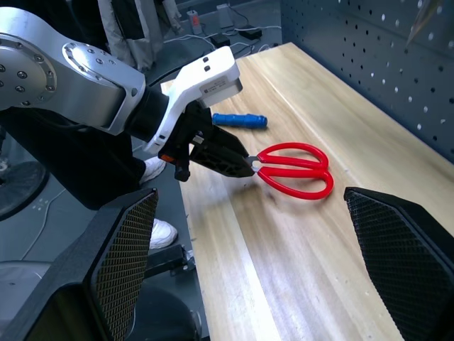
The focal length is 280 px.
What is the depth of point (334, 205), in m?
0.30
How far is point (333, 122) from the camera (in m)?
0.39
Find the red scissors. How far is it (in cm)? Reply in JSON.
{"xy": [316, 170], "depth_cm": 32.5}
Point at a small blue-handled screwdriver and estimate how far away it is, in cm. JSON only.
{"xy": [250, 121], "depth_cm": 40.9}
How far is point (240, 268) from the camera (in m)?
0.28
